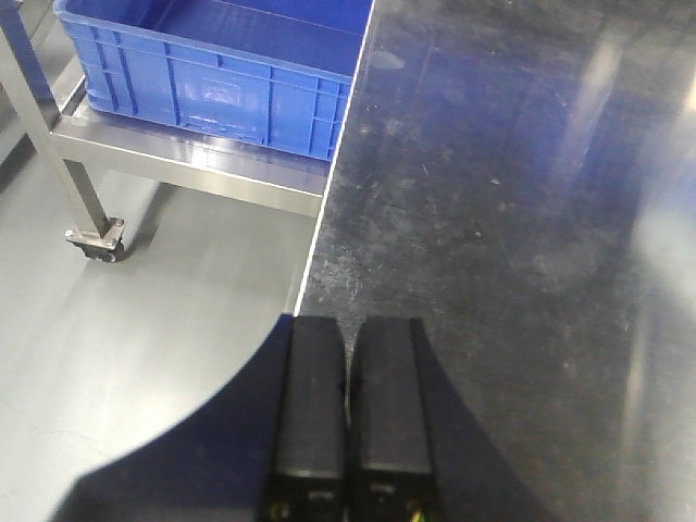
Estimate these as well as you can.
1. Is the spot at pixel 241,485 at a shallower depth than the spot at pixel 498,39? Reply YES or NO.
YES
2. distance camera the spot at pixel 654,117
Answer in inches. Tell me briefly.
14.7 inches, roughly.
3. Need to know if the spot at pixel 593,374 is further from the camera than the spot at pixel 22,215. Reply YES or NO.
NO
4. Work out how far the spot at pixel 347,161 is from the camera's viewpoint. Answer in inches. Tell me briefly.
I'd estimate 12.3 inches.
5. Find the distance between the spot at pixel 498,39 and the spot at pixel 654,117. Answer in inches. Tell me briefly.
4.7 inches or so.
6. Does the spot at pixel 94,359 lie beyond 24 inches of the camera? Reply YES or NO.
YES
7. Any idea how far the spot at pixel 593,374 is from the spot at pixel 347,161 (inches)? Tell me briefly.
6.6 inches
